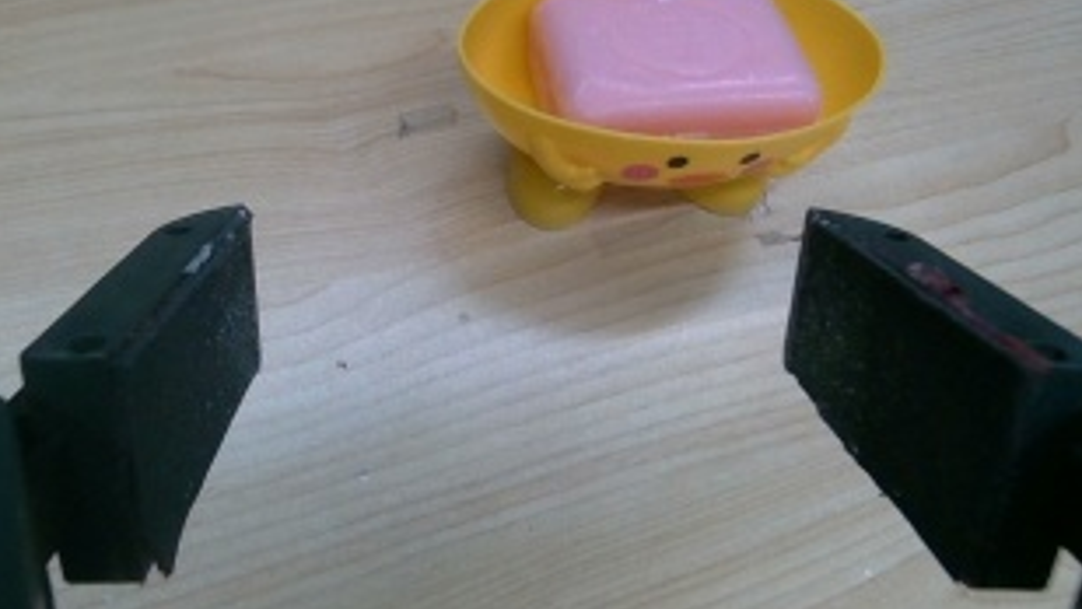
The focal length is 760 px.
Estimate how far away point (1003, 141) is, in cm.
28.8
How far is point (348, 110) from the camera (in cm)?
26.4
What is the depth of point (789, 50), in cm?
21.9
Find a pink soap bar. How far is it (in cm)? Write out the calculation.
Pixel: (660, 61)
Edges: (533, 61), (803, 61)
Size in the image = 803 - 533 = 270 px
Physical size ≈ 7.7 cm
Depth = focal length × physical size / size in the image = 760 × 7.7 / 270 = 21.7 cm
